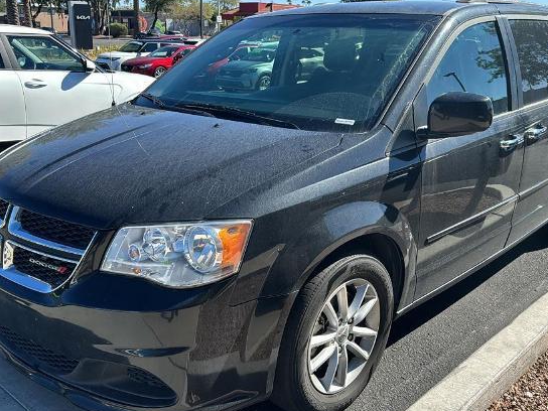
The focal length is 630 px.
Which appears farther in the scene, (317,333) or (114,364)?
(317,333)

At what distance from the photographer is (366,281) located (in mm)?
2799

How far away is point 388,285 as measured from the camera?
9.53 ft

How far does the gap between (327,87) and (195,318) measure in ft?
5.15

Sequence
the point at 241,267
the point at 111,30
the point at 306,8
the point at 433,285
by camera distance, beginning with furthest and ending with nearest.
1. the point at 111,30
2. the point at 306,8
3. the point at 433,285
4. the point at 241,267

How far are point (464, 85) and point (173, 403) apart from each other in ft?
7.50

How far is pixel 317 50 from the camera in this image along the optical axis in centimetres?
361

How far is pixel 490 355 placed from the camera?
321 centimetres

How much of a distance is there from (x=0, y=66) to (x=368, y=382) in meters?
6.12

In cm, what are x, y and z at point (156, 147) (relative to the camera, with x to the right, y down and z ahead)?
(-53, -26, 283)

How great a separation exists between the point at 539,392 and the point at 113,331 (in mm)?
2131

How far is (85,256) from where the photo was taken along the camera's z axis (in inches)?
90.3

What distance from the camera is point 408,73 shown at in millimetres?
3073

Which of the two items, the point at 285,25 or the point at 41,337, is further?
the point at 285,25

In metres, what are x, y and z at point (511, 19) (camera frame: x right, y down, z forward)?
(1.50, -1.17, 3.90)

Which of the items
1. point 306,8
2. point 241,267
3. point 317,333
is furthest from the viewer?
point 306,8

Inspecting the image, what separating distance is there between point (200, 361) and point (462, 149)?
181cm

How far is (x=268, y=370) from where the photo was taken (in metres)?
2.46

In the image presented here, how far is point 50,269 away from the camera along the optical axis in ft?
7.85

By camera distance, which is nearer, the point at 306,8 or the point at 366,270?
the point at 366,270

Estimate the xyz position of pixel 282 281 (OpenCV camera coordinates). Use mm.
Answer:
(33, 289, 2381)

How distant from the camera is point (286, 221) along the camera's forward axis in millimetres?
2389

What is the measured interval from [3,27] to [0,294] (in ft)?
19.2
